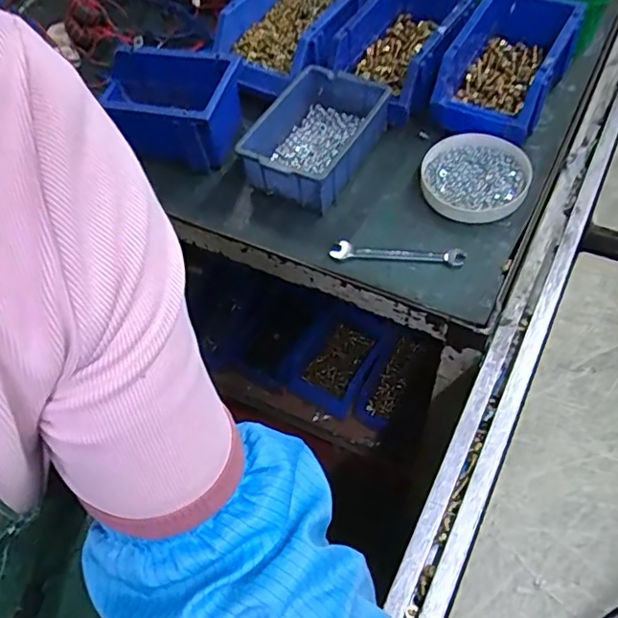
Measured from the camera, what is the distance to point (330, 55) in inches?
23.47

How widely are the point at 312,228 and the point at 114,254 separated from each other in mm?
373

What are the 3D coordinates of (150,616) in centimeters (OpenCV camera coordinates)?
(-7.4, 14.3, 25.3)

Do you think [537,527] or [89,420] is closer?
[89,420]

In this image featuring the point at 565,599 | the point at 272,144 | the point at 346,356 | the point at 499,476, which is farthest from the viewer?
the point at 346,356

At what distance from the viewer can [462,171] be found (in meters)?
0.563

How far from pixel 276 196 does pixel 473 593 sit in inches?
15.55

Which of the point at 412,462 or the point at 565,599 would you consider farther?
the point at 412,462

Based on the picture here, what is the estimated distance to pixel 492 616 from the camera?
0.363 meters

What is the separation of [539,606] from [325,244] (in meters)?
0.350

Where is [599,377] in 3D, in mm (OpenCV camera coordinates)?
(241, 57, 452)

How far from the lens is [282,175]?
0.524 metres

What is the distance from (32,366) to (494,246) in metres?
0.431

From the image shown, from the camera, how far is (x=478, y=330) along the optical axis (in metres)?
0.462

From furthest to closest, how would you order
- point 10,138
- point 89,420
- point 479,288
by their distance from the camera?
point 479,288 > point 89,420 > point 10,138

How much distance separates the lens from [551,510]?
15.69 inches

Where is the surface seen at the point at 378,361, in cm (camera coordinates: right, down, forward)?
(10.8, 8.1, 85.0)

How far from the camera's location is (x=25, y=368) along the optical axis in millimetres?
182

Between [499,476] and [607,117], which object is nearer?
[499,476]

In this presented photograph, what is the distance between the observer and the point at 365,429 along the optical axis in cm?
83.5

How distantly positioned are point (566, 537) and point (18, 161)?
1.329ft

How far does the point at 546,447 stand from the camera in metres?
0.426

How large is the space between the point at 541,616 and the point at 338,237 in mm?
355
